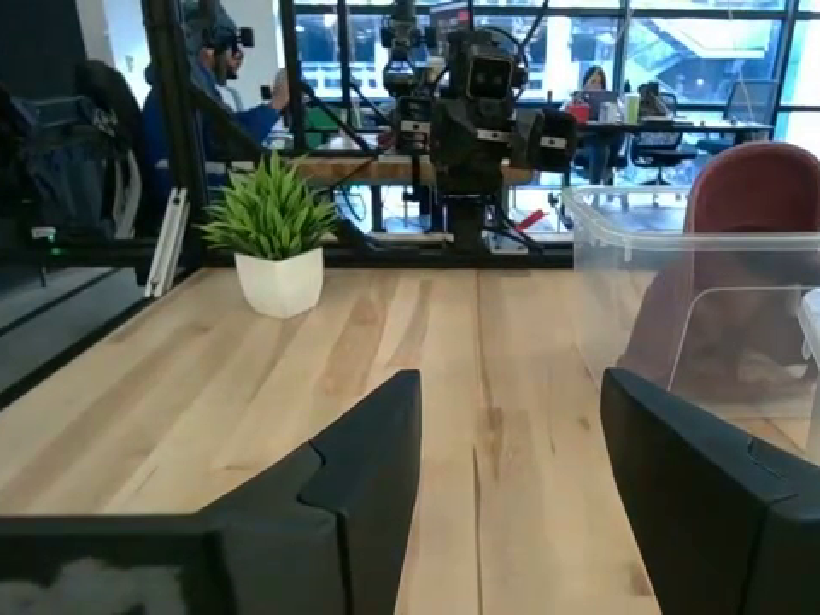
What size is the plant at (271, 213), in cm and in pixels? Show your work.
Real size ≈ 10.2 cm
Opposite edges: (230, 248), (307, 183)
Apparent size = √((307 − 230)² + (248 − 183)²) = 101 px
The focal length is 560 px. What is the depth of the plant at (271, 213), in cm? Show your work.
Depth = focal length × real size / apparent size = 560 × 10.2 / 101 = 56.6 cm
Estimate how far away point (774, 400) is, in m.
0.441
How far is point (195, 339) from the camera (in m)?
0.543
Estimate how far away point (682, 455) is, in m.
0.074
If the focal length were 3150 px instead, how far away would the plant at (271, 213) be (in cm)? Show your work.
Depth = focal length × real size / apparent size = 3150 × 10.2 / 101 = 318.1 cm
